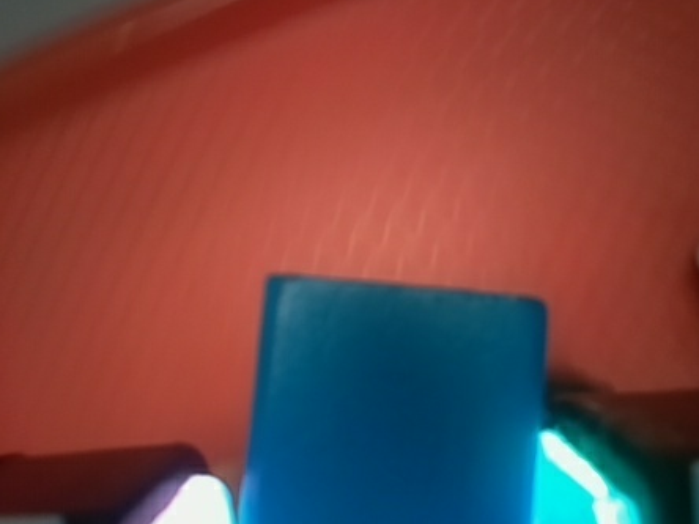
From the viewpoint of this photo, pixel [372, 213] is 15.3 cm away.
From the viewpoint of this photo, pixel [224, 177] is 15.7 cm away.
From the viewpoint of this photo, pixel [655, 11] is 14.8 cm away.
From the viewpoint of this photo, pixel [695, 164] is 14.5 cm away.
From the viewpoint of this photo, pixel [447, 216] is 15.1 cm away.
From the viewpoint of this photo, pixel [214, 140] is 15.7 cm away.
